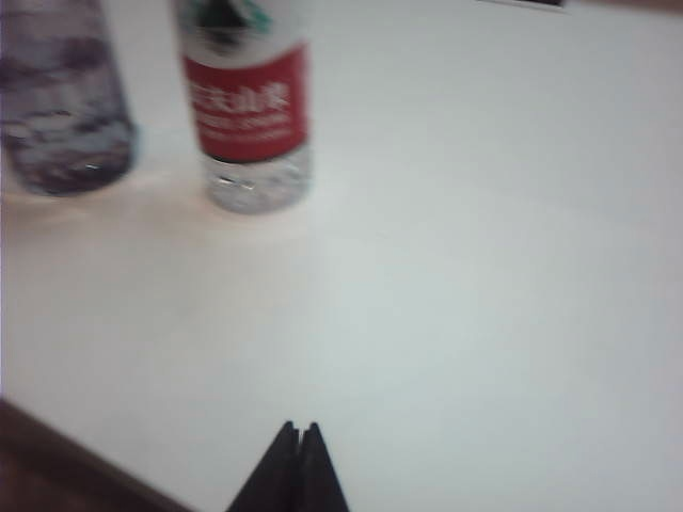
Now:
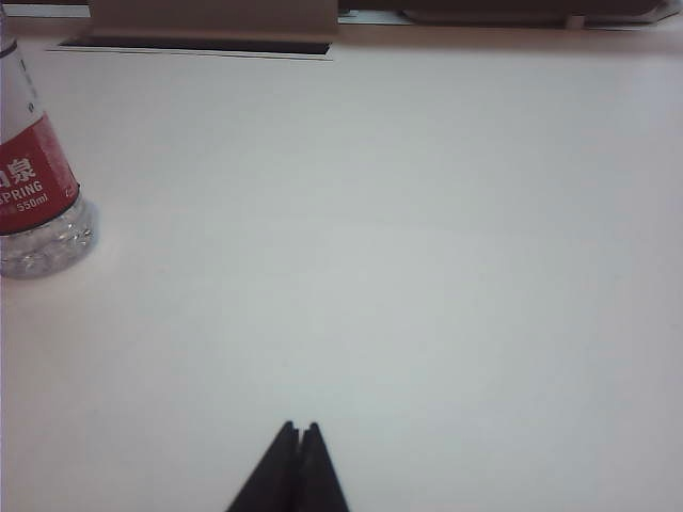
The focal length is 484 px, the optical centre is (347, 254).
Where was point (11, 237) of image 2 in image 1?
[238, 166]
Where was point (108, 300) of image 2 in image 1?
[321, 259]
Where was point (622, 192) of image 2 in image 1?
out of view
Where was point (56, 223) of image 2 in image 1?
[284, 161]
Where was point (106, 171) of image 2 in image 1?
[315, 108]
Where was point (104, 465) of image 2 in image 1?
hidden
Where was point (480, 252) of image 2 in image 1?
out of view
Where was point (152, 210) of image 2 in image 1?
[364, 164]
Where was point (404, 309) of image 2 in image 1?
out of view
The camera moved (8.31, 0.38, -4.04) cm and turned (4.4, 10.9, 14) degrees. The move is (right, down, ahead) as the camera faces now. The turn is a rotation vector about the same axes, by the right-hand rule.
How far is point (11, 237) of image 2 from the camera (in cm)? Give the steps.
Same point in image 1: (238, 166)
Lens distortion: small
With the camera's turn undone = (238, 166) rotated by (-4.4, -10.9, -14) degrees = (123, 241)
Parallax in x = 123 - 11 = 112 px
Pixels from centre = 123 - 347 = -224 px
Depth = (focal length × move right - pixels from centre × move ahead) / parallax = (484 × 8.31 - (-224) × (-4.04)) / 112 = (4022.04 - 904.96) / 112 = 3117.08 / 112 = 27.8 cm
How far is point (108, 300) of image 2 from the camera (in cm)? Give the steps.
Same point in image 1: (321, 259)
Lens distortion: small
With the camera's turn undone = (321, 259) rotated by (-4.4, -10.9, -14) degrees = (234, 315)
Parallax in x = 234 - 108 = 126 px
Pixels from centre = 234 - 347 = -113 px
Depth = (focal length × move right - pixels from centre × move ahead) / parallax = (484 × 8.31 - (-113) × (-4.04)) / 126 = (4022.04 - 456.52) / 126 = 3565.52 / 126 = 28.3 cm
